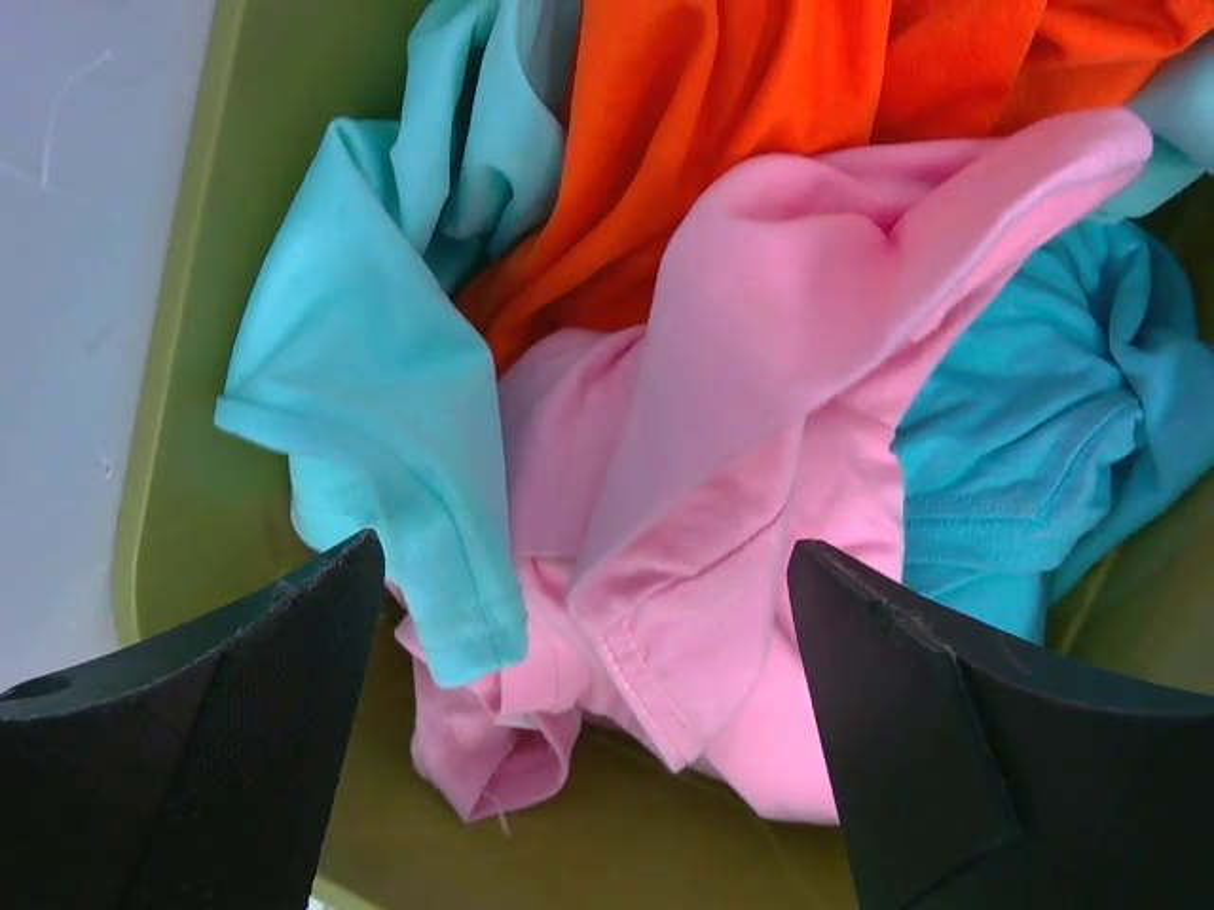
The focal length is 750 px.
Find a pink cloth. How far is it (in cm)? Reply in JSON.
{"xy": [689, 444], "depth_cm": 16.8}
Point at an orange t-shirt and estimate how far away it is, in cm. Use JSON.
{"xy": [689, 86], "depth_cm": 17.4}
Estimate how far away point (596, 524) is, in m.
0.18
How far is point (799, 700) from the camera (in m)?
0.20
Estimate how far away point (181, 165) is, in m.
0.17
